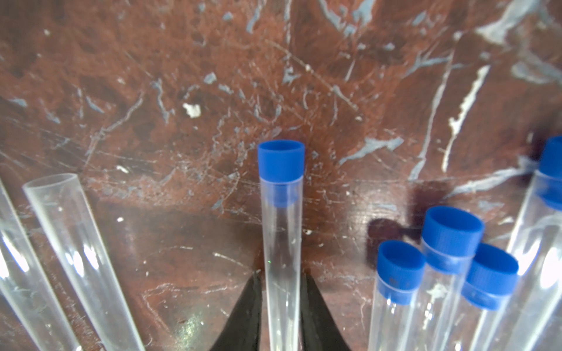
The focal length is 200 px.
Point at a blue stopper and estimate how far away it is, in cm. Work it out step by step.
Location: (453, 229)
Opposite edges: (435, 268), (460, 209)
Apparent span = √((460 - 435)² + (268 - 209)²) = 64 px
Physical span ≈ 2.2 cm
Depth = focal length × physical span / apparent span = 200 × 2.2 / 64 = 6.9 cm
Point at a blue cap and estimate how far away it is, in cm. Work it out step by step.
Location: (492, 277)
Opposite edges: (480, 307), (503, 250)
Apparent span = √((503 - 480)² + (307 - 250)²) = 61 px
Physical span ≈ 2.2 cm
Depth = focal length × physical span / apparent span = 200 × 2.2 / 61 = 7.2 cm
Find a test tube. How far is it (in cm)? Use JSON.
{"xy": [55, 194], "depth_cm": 8.8}
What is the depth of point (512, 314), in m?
0.09
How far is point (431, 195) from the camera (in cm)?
7.4
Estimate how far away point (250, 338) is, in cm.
7.0
